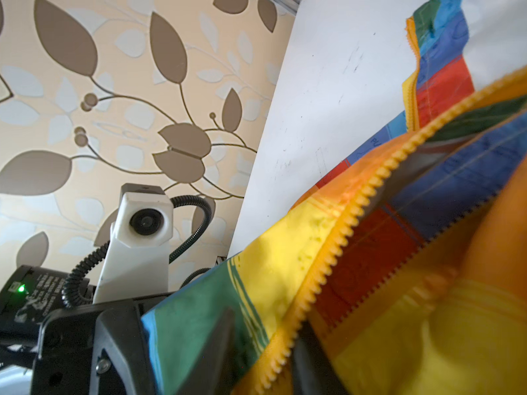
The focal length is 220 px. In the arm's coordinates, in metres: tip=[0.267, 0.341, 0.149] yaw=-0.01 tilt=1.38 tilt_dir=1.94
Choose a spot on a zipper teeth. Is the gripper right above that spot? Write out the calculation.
Zipper teeth: pixel (265, 369)
Where the gripper would land: (448, 339)
Gap right in the picture ≈ 0.020 m (as if seen from straight overhead; perspective puts the point's pixel left of the landing spot)
Gap up in the picture ≈ -0.018 m
Picture right, in the arm's axes = (cos(yaw), sin(yaw)) = (cos(-0.01), sin(-0.01)) = (1.000, -0.010)
Picture up, in the arm's axes = (-sin(yaw), cos(yaw)) = (0.010, 1.000)
Move = gap right × picture right + gap up × picture up = 0.020 × (1.000, -0.010) + (-0.018) × (0.010, 1.000) = (0.020, -0.018) m
New position = tip + move = (0.267, 0.341) + (0.020, -0.018) = (0.287, 0.323) m
Length of the move = √(0.020² + (-0.018)²) = 0.027 m
Lined up (within 0.02 m)? 0.027 ≥ 0.02, so no
